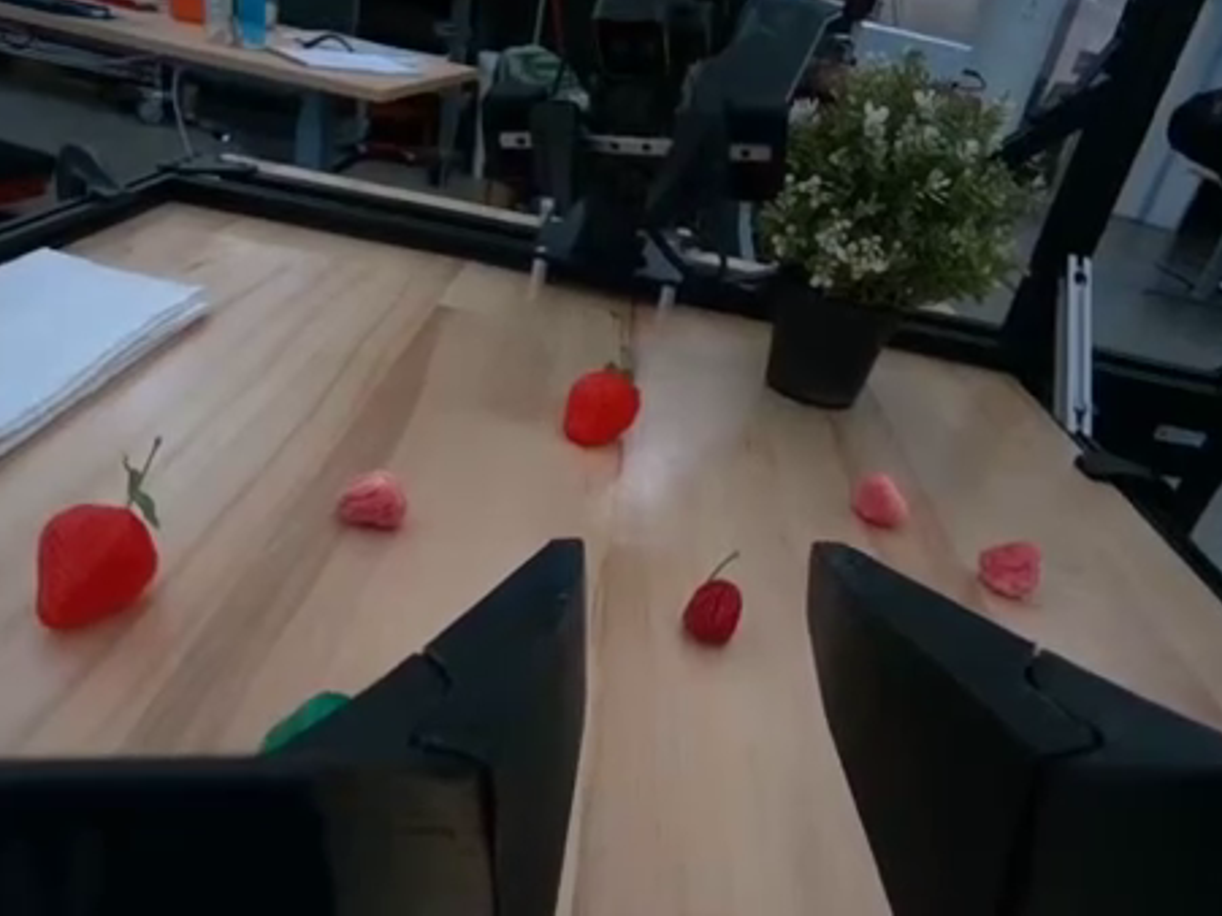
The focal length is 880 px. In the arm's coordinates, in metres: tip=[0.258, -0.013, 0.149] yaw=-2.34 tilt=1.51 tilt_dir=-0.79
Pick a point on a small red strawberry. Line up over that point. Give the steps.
Small red strawberry: pixel (98, 546)
Going straight down, the gripper lands: below the image
Error right in the image ≈ -0.159 m
Error up in the image ≈ 0.160 m
Image right, in the arm's axes = (cos(yaw), sin(yaw)) = (cos(-2.34), sin(-2.34)) = (-0.696, -0.718)
Image up, in the arm's axes = (-sin(yaw), cos(yaw)) = (0.718, -0.696)
Move = error right × image right + error up × image up = -0.159 × (-0.696, -0.718) + 0.160 × (0.718, -0.696) = (0.226, 0.003) m
Goal = tip + move = (0.258, -0.013) + (0.226, 0.003) = (0.484, -0.010) m
Distance to move = √(0.226² + 0.003²) = 0.226 m
Already lined up (within 0.02 m)? 0.226 ≥ 0.02, so no
